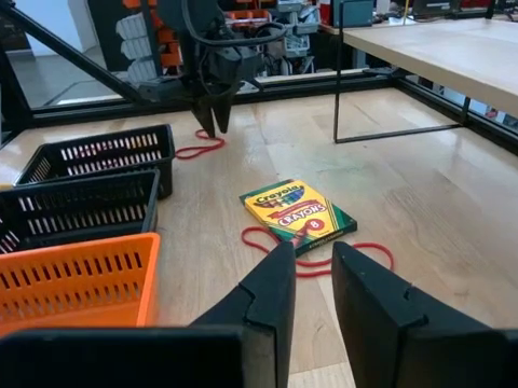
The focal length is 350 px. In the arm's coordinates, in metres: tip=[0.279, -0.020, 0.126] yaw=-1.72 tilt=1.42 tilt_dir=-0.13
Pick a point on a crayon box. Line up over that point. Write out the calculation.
Crayon box: at (298, 217)
Spot straight below the gripper: below the image
Offset right in the image ≈ -0.001 m
Offset up in the image ≈ 0.196 m
Image right, in the arm's axes = (cos(yaw), sin(yaw)) = (cos(-1.72), sin(-1.72)) = (-0.149, -0.989)
Image up, in the arm's axes = (-sin(yaw), cos(yaw)) = (0.989, -0.149)
Move = offset right × image right + offset up × image up = -0.001 × (-0.149, -0.989) + 0.196 × (0.989, -0.149) = (0.194, -0.028) m
Goal = tip + move = (0.279, -0.020) + (0.194, -0.028) = (0.473, -0.048) m
Length of the move = √(0.194² + (-0.028)²) = 0.196 m
Lined up before the move (within 0.02 m)? 0.196 ≥ 0.02, so no
